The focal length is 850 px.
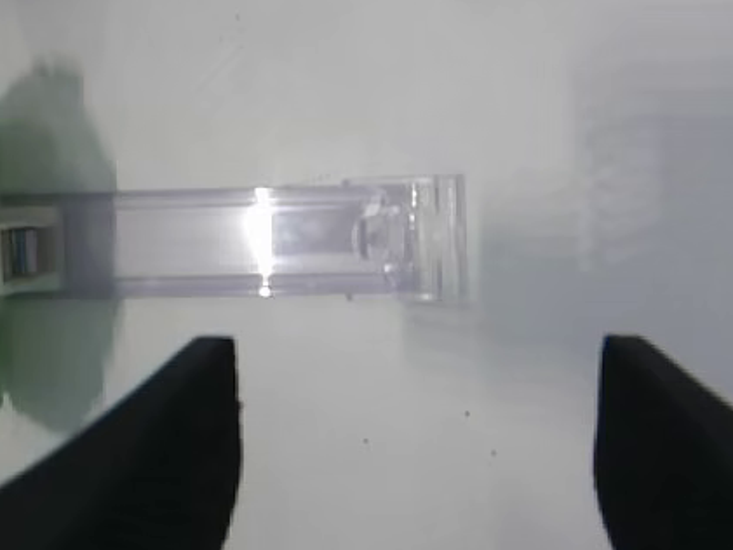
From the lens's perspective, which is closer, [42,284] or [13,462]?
[42,284]

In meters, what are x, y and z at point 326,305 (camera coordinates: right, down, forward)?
(-0.013, 0.010, 0.275)

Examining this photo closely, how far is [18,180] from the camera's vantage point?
283 millimetres

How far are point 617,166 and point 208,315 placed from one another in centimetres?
13.9

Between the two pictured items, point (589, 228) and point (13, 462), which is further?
point (13, 462)

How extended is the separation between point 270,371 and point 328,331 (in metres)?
0.023

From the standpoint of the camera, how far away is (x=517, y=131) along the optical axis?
26.1 cm

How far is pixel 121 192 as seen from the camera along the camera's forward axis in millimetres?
279

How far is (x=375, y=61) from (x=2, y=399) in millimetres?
164

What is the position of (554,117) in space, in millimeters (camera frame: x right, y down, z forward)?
(58, -49, 259)

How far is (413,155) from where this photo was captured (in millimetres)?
266

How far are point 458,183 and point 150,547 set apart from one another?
0.626ft

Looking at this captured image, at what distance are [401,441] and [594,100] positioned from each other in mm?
124

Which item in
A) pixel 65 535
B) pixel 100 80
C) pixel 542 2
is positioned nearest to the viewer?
pixel 65 535

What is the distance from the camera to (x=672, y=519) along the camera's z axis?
93 millimetres

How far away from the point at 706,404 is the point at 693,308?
17.6 centimetres

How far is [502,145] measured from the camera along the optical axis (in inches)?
10.31

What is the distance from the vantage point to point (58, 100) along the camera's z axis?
0.278 meters

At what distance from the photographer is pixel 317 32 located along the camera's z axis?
0.265 m

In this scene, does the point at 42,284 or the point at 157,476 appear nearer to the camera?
the point at 157,476

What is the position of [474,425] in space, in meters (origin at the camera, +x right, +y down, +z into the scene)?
(0.035, 0.048, 0.273)

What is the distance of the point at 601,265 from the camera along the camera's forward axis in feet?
0.860

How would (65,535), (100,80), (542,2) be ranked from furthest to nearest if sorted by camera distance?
(100,80)
(542,2)
(65,535)
